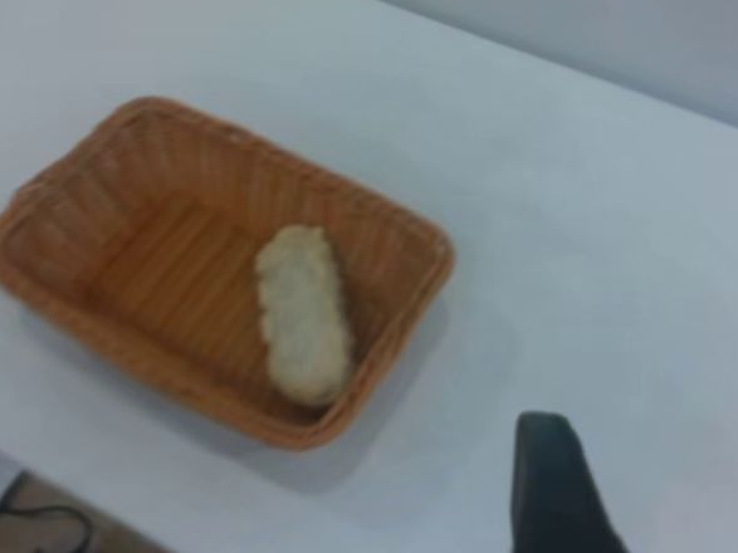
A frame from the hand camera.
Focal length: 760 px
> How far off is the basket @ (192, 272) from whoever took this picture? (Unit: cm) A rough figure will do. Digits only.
62
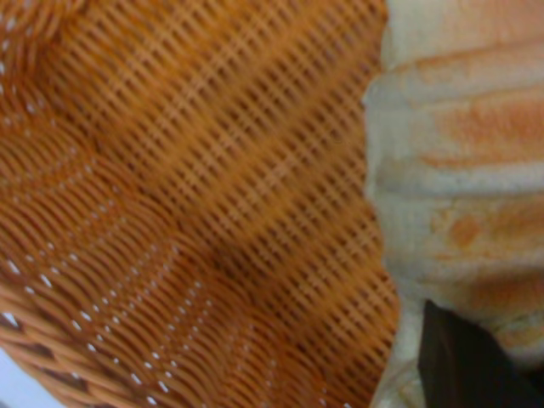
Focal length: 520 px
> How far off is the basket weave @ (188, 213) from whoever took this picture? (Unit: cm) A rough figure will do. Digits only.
22
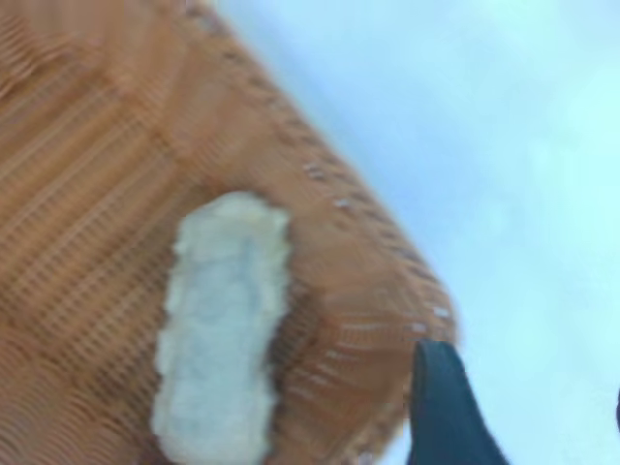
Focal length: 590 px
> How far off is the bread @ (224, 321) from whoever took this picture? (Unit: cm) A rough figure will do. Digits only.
30
